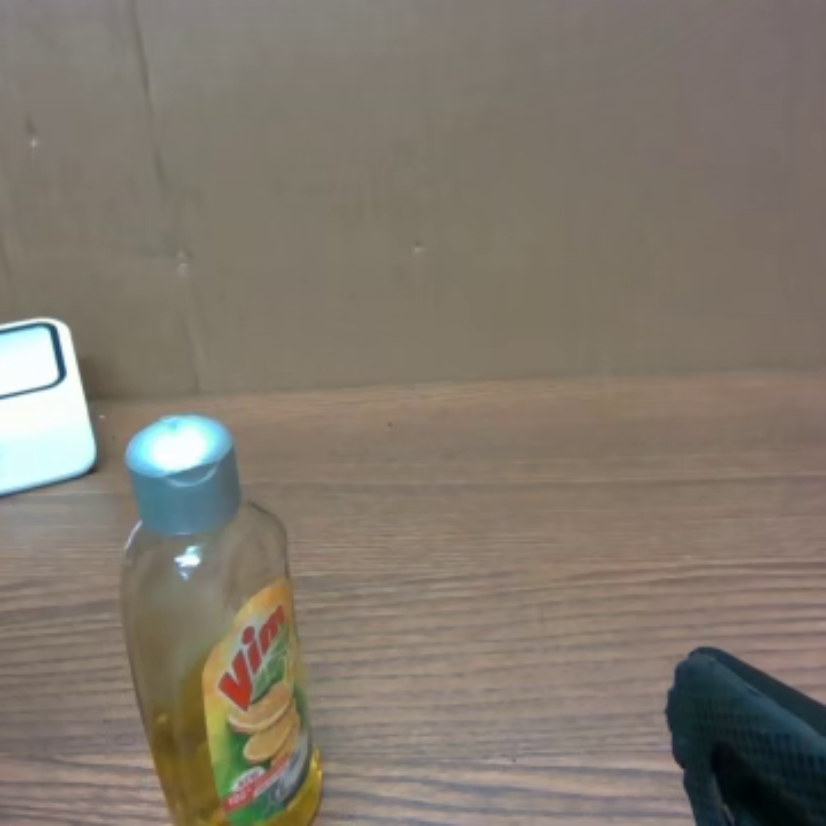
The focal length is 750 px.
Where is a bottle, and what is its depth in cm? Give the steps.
Location: (214, 643)
Endpoints: (124, 636), (294, 612)
Span in pixels = sqrt((294 - 124)^2 + (636 - 612)^2) = 172 px
Physical span: about 5.3 cm
Depth = focal length * physical span / span in pixels = 750 * 5.3 / 172 = 23.1 cm
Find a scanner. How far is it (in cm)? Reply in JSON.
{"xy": [21, 407], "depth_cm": 51.4}
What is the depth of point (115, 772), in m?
0.307
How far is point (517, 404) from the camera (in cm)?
58.0
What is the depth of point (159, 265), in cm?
61.6
